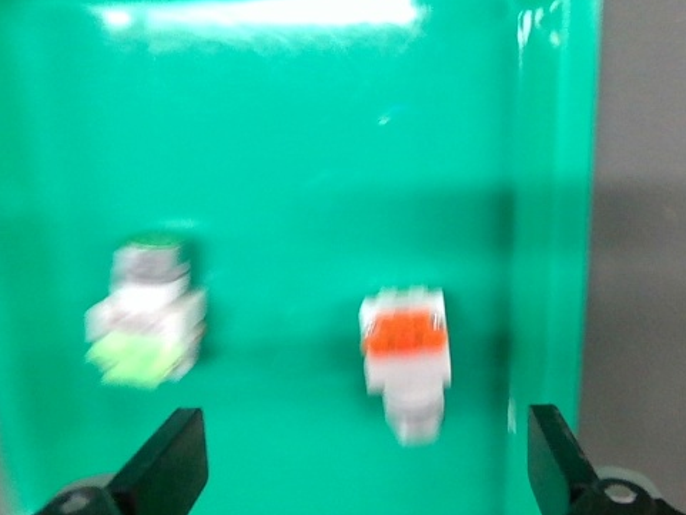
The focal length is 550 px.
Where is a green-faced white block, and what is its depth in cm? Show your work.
Location: (147, 315)
Endpoints: (145, 243), (145, 387)
Size in pixels = 387 - 243 = 144 px
Actual size ~ 6.5 cm
Distance from the camera = focal length * actual size / size in pixels = 550 * 6.5 / 144 = 24.8 cm
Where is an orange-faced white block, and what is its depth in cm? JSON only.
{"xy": [407, 357], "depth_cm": 24.0}
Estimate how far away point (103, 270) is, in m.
0.26
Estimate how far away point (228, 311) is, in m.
0.27
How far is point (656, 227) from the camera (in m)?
0.26
